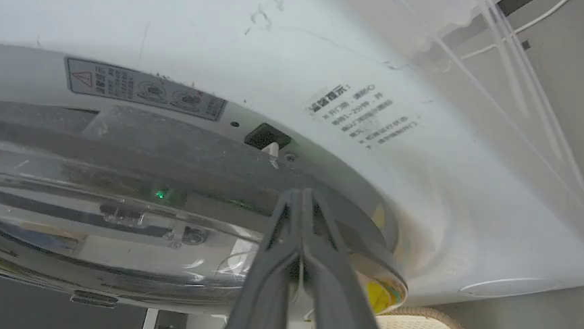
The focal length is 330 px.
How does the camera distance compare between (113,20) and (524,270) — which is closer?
(113,20)

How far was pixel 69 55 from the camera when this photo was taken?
12.8 centimetres

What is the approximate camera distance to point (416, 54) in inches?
5.45

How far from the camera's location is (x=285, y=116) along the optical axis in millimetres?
152

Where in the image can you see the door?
[65,210]

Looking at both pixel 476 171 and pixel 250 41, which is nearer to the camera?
pixel 250 41

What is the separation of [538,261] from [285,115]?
301mm

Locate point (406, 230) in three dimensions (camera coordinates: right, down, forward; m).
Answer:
(0.087, 0.050, 0.249)

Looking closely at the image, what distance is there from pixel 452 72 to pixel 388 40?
2.11 inches

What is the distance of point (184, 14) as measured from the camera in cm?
11.3

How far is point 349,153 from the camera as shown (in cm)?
17.4

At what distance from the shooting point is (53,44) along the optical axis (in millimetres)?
126

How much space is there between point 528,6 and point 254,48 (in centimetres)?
74.3

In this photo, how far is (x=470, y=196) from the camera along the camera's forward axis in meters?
0.202

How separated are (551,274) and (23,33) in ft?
1.536

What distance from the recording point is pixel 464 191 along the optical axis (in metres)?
0.199

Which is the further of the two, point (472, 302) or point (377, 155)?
point (472, 302)

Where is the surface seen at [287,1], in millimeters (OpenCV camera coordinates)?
(-1, -52, 108)
